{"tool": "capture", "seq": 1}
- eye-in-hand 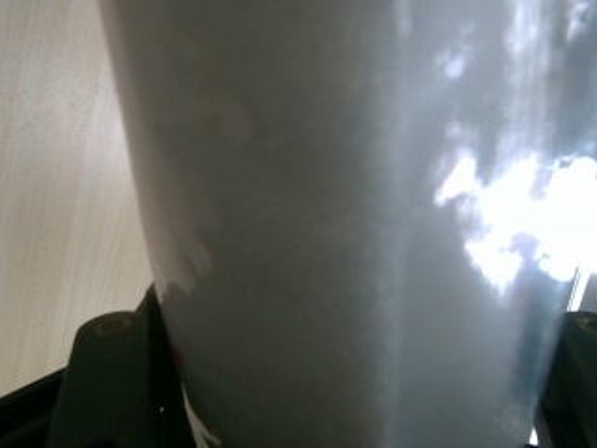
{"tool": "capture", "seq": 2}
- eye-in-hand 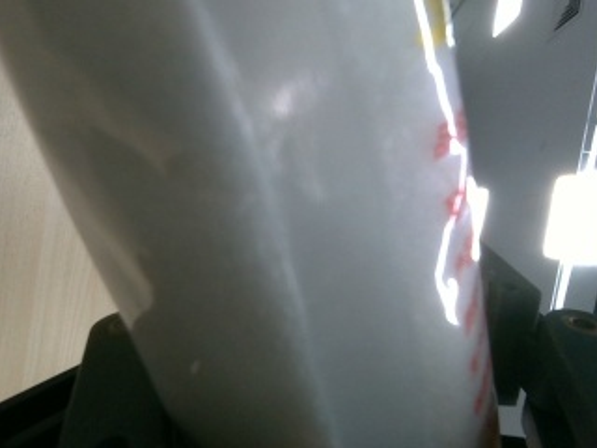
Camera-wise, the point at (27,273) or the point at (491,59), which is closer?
The point at (27,273)
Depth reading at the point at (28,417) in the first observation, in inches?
Approx. 2.5 inches
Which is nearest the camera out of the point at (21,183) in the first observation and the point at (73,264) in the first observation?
The point at (21,183) in the first observation
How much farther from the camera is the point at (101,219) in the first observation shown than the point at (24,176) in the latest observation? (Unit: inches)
2.0 inches
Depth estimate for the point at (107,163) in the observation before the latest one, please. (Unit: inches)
Approx. 9.6 inches
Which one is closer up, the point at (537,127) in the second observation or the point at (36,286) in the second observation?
The point at (36,286) in the second observation
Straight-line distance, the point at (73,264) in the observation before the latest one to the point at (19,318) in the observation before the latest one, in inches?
Approx. 1.7 inches
